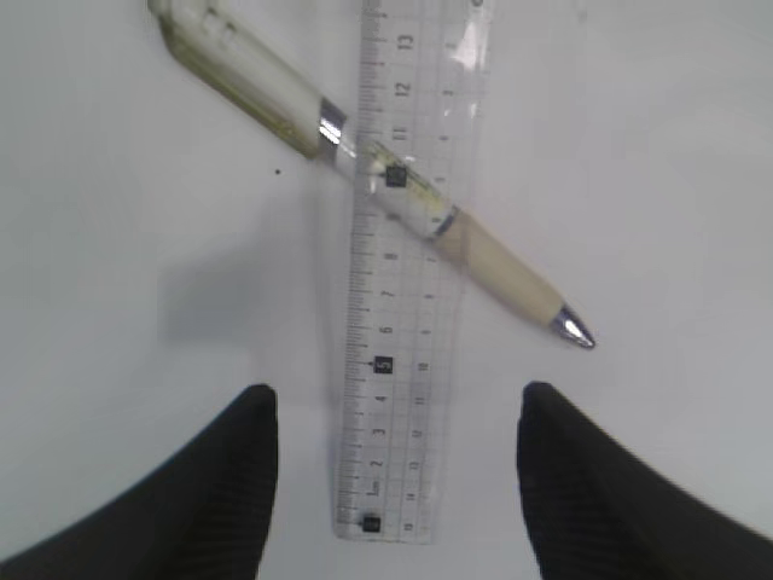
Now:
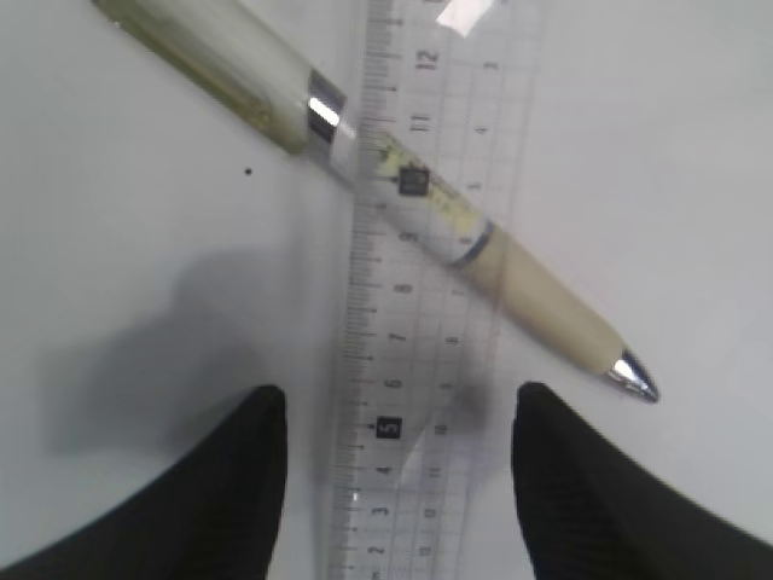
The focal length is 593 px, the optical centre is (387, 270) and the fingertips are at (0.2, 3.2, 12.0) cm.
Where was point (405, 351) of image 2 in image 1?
[394, 305]
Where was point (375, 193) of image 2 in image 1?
[368, 185]
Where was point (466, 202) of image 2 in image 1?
[436, 191]
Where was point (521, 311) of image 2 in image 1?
[480, 275]
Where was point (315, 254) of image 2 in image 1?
[326, 231]
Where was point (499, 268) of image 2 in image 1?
[462, 241]
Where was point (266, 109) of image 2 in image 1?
[290, 126]
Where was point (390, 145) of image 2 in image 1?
[379, 150]
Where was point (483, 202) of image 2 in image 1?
[448, 191]
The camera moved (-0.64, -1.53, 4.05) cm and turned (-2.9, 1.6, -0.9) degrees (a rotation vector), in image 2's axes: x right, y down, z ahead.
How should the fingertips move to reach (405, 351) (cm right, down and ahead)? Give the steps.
In image 1: (394, 305)
Lens distortion: small
With the camera's turn undone = (394, 305) rotated by (2.9, -1.6, 0.9) degrees = (377, 275)
Parallax in y = 275 − 351 = -76 px
Pixels from centre = 275 − 270 = 5 px
Depth = (focal length × move down − pixels from centre × move ahead) / parallax = (593 × (-1.53) − 5 × 4.05) / (-76) = (-907.29 − 20.25) / (-76) = -927.54 / (-76) = 12.2 cm
Right of the camera = (x − centre x) × depth / focal length = (405 − 387) × 12.2 / 593 = 0.4 cm
Down from the camera = (y − centre y) × depth / focal length = (351 − 270) × 12.2 / 593 = 1.7 cm
From the fingertips = (right, down, depth) − fingertips = (0.4, 1.7, 12.2) − (0.2, 3.2, 12.0) = (0.2, -1.5, 0.2) cm
Between the fingers? maybe
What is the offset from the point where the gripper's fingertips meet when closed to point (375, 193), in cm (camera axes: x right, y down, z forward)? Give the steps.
In image 1: (368, 185)
Lens distortion: small
With the camera's turn undone = (368, 185) rotated by (2.9, -1.6, 0.9) degrees = (353, 154)
Parallax in y = 154 − 193 = -39 px
Pixels from centre = 154 − 270 = -116 px
Depth = (focal length × move down − pixels from centre × move ahead) / parallax = (593 × (-1.53) − (-116) × 4.05) / (-39) = (-907.29 − (-469.8)) / (-39) = -437.49 / (-39) = 11.2 cm
Right of the camera = (x − centre x) × depth / focal length = (375 − 387) × 11.2 / 593 = -0.2 cm
Down from the camera = (y − centre y) × depth / focal length = (193 − 270) × 11.2 / 593 = -1.5 cm
From the fingertips = (right, down, depth) − fingertips = (-0.2, -1.5, 11.2) − (0.2, 3.2, 12.0) = (-0.4, -4.7, -0.8) cm
Between the fingers? no
